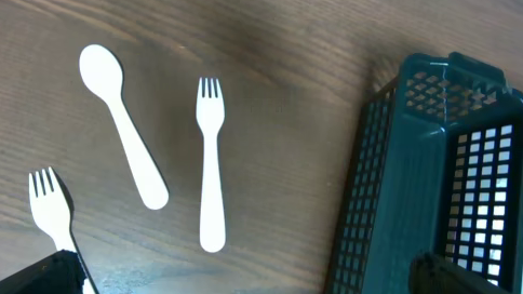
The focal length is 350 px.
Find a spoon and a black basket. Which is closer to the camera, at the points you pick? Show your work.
Spoon: pixel (99, 65), depth: about 31.8 cm
Black basket: pixel (436, 195), depth: about 35.8 cm
Compare the depths: 31.8 < 35.8
Closer to the camera: spoon
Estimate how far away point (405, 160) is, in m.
0.359
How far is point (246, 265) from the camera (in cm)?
31.3
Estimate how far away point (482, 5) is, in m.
0.420
